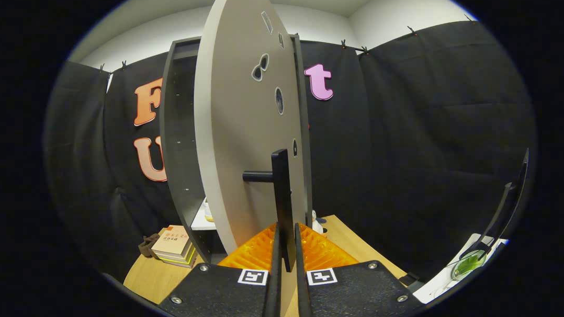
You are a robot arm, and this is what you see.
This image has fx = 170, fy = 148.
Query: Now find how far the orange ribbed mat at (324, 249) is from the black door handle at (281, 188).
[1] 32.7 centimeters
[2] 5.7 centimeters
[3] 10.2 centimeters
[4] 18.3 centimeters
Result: 2
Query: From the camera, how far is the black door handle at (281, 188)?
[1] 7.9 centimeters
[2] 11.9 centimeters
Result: 2
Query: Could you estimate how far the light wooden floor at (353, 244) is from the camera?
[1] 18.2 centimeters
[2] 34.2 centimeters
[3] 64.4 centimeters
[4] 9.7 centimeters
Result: 3
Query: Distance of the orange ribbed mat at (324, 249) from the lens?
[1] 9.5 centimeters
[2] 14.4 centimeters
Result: 1
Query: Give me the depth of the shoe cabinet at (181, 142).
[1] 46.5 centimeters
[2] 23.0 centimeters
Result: 1
